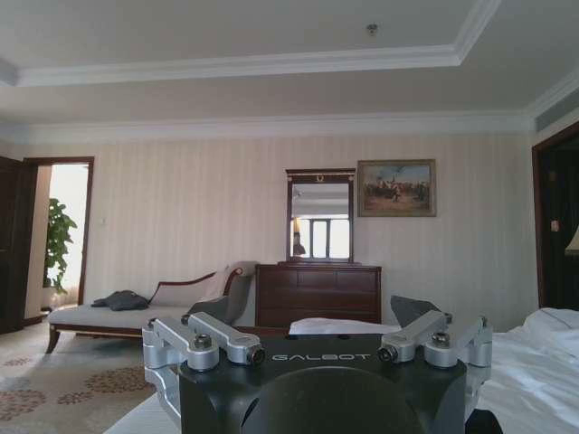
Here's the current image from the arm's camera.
[request] Which of pixel <70, 400> or pixel <188, 72> is the shorter distance from the camera? Use a full sentence.
[reply] The nearer to the camera, of pixel <70, 400> and pixel <188, 72>, is pixel <70, 400>.
[request] whats closer to the camera the dresser near <317, 291> or pixel <276, 248>
Use a full sentence.
[reply] Of the dresser near <317, 291> and pixel <276, 248>, the one in front from the camera's view is the dresser near <317, 291>.
[request] What is the distance between the camera and pixel <131, 258>? Use a full sentence.
[reply] From the viewpoint of this photo, pixel <131, 258> is 12.9 ft away.
